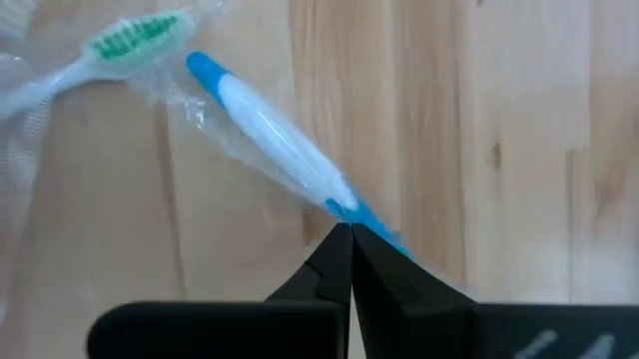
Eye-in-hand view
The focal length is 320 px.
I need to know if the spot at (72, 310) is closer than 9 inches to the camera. Yes
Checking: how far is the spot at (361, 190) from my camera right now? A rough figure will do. Roughly 5 inches
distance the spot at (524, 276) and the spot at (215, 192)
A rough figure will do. Roughly 6 inches
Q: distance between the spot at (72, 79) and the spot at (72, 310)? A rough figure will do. Roughly 3 inches
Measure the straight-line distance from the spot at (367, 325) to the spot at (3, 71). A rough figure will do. Roughly 5 inches
